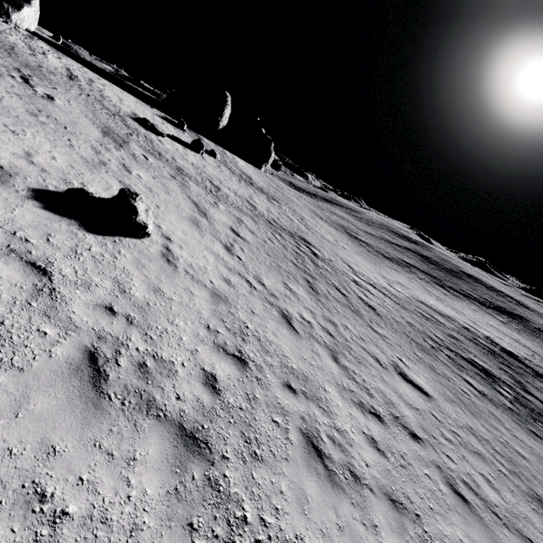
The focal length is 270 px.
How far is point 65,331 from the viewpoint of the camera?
13.9 ft

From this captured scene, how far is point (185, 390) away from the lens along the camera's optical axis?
15.2ft

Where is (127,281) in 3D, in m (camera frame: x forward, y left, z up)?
(6.00, 3.18, -0.22)

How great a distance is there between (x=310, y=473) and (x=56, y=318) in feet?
16.2

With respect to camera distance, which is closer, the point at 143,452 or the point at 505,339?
the point at 143,452

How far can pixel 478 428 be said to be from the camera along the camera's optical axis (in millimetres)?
9781

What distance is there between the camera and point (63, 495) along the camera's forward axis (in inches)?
110

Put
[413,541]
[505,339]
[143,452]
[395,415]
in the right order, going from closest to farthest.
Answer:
[143,452] → [413,541] → [395,415] → [505,339]

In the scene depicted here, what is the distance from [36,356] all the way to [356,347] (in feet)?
30.2

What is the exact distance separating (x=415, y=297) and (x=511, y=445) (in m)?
16.2

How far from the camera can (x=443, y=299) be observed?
30.2 meters

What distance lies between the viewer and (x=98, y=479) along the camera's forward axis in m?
3.06

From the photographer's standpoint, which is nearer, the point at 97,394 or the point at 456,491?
the point at 97,394

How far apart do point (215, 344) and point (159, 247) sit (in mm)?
3701

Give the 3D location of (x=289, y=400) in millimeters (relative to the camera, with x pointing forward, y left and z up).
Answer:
(5883, -395, -2804)

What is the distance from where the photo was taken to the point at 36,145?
8.50 m

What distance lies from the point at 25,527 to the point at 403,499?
606cm

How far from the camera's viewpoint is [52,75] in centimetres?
1617

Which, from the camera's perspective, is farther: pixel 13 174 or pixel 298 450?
pixel 13 174

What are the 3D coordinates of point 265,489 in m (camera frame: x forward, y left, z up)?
(4.04, 0.08, -3.25)

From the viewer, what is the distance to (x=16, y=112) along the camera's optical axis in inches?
374

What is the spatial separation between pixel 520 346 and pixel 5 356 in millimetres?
35686

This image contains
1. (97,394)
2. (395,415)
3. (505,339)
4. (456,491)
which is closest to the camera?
(97,394)
